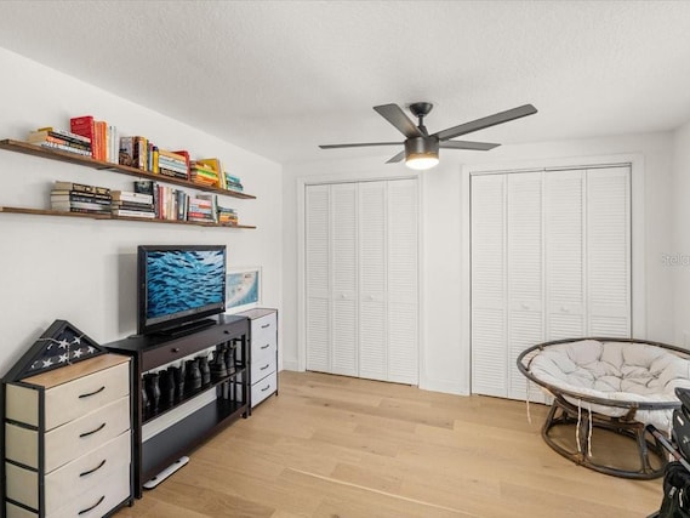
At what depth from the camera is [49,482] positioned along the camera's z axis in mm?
1689

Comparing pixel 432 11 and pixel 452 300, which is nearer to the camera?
pixel 432 11

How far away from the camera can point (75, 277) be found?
86.2 inches

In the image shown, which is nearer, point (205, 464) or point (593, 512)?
point (593, 512)

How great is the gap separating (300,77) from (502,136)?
215 cm

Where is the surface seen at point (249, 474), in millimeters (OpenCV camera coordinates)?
(-647, 1453, 2475)

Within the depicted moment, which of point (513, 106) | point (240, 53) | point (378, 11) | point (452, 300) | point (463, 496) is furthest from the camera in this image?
point (452, 300)

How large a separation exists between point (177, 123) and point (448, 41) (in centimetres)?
217

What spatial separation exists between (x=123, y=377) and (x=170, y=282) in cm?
75

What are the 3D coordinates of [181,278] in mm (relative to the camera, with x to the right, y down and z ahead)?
(-1223, 145, 2724)

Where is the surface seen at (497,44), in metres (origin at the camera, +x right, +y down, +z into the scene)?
(0.76, -1.07, 1.88)

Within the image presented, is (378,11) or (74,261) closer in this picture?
(378,11)

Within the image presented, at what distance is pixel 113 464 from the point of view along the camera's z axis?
2.02 metres

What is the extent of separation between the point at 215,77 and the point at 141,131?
826 mm

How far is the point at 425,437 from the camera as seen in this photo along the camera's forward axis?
301cm

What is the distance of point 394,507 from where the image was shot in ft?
7.21

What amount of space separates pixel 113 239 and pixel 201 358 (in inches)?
44.0

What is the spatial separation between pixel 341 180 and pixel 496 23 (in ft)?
8.86

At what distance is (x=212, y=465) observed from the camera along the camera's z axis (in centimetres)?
257

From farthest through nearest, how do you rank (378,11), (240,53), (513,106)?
(513,106), (240,53), (378,11)

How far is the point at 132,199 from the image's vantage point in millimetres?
2321

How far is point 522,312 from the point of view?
3.78m

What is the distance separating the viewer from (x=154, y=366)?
2.31 m
